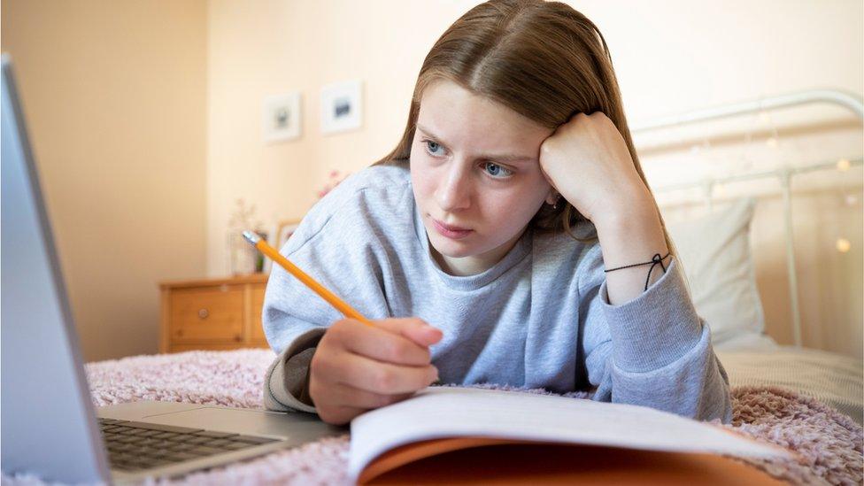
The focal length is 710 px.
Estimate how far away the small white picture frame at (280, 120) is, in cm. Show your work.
Edges: (283, 94), (283, 141)
Physical size: about 20.8 cm
Apparent size = 141 - 94 = 47 px
Distance = focal length * physical size / apparent size = 710 * 20.8 / 47 = 314.2 cm
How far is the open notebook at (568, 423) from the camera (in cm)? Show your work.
Edges: (350, 476), (788, 451)
Physical size: about 26.4 cm
Apparent size = sqrt((788 - 350)^2 + (476 - 451)^2) = 439 px
Distance = focal length * physical size / apparent size = 710 * 26.4 / 439 = 42.7 cm
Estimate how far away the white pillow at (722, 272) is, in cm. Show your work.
Edges: (712, 211), (755, 335)
Physical size: about 32.5 cm
Apparent size = sqrt((755 - 712)^2 + (335 - 211)^2) = 131 px
Distance = focal length * physical size / apparent size = 710 * 32.5 / 131 = 176.1 cm
